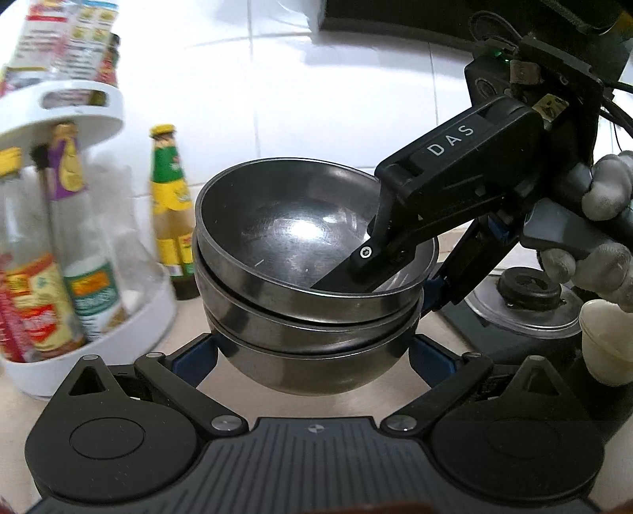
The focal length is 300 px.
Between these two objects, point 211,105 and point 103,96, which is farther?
point 211,105

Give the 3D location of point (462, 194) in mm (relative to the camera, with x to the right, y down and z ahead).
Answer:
(56, -28, 101)

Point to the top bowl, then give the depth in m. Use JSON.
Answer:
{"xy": [292, 233], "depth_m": 0.164}

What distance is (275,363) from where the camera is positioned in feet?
0.335

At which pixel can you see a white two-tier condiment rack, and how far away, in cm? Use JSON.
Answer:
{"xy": [118, 356], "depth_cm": 24.7}

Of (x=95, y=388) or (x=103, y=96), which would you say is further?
(x=103, y=96)

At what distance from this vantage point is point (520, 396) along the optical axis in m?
0.060

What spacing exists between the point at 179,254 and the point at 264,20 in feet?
1.370

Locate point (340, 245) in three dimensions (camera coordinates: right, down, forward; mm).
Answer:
(14, -12, 165)

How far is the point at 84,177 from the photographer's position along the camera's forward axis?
22.3 centimetres

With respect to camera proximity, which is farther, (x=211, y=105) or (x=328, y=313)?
(x=211, y=105)

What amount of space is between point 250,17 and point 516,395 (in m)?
0.571

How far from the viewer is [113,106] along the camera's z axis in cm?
23.9

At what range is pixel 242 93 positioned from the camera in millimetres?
411

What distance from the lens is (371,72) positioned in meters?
0.426

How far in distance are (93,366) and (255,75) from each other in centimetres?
47.9

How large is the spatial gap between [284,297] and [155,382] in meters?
0.048

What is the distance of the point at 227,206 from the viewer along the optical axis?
0.140 meters

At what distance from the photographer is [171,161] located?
0.367 metres
